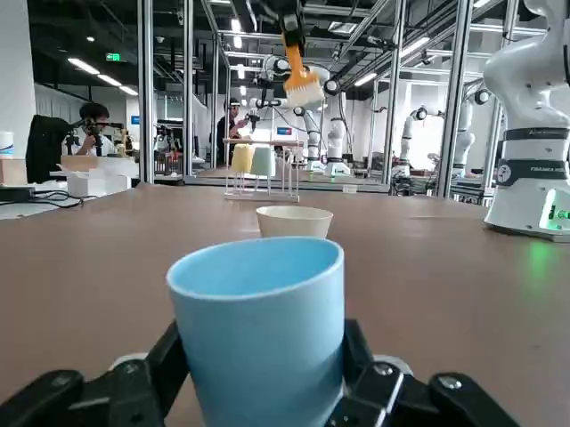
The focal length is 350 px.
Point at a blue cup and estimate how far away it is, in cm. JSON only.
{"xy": [260, 302], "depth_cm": 10.2}
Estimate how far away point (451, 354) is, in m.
0.239
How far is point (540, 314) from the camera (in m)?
0.313
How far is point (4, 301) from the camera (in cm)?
28.5
